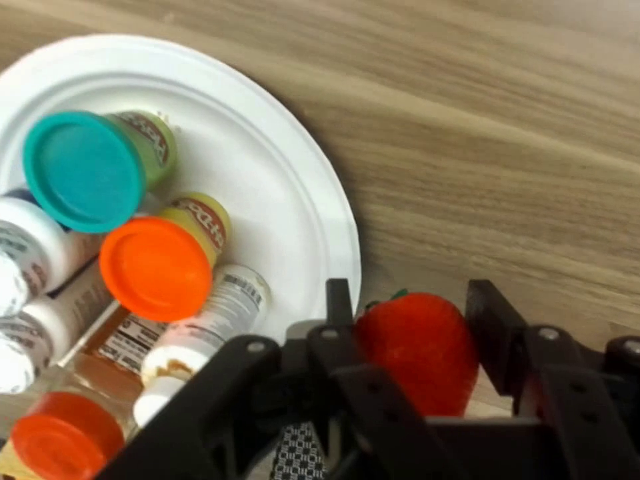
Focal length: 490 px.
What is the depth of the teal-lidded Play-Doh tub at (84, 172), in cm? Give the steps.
True size ≈ 4.9 cm
Opposite edges: (99, 114), (100, 232)
Apparent size = √((100 - 99)² + (232 - 114)²) = 118 px
Depth = focal length × true size / apparent size = 490 × 4.9 / 118 = 20.3 cm
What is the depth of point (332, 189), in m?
0.228
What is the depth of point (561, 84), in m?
0.209
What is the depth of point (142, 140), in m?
0.215
